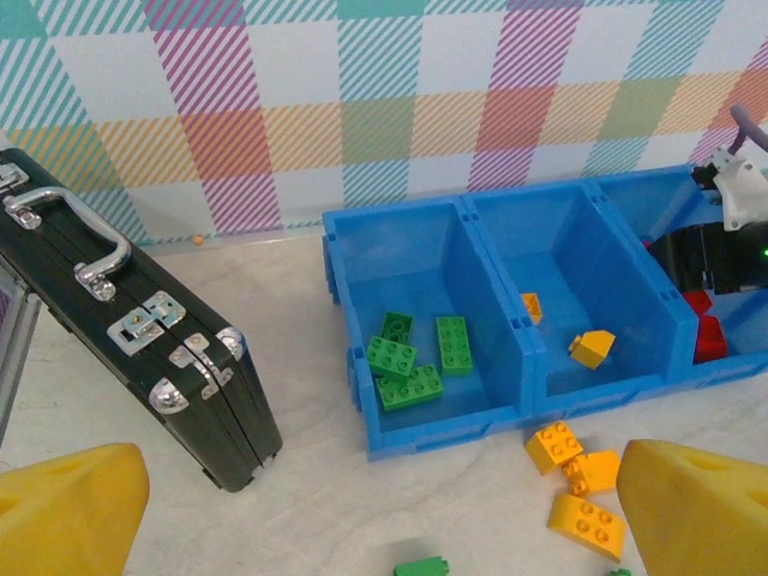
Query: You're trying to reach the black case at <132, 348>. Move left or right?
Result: left
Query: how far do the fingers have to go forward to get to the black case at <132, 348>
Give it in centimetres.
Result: 16.3
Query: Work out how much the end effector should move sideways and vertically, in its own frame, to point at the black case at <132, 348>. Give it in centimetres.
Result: 14.3 to the left, 7.8 down
